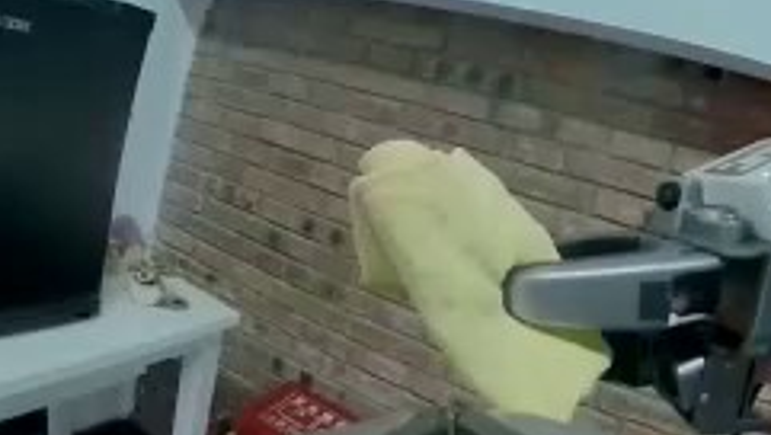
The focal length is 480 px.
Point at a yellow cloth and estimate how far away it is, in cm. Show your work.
Position in the image: (443, 228)
Opposite edges: (425, 327), (532, 221)
Span in pixels = √((532 − 425)² + (327 − 221)²) = 151 px
Real span ≈ 6.8 cm
Depth = focal length × real span / span in pixels = 480 × 6.8 / 151 = 21.6 cm
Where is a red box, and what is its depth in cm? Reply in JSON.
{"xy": [295, 411], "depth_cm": 96.0}
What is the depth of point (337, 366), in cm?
104.6
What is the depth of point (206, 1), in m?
1.228
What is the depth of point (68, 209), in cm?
57.6
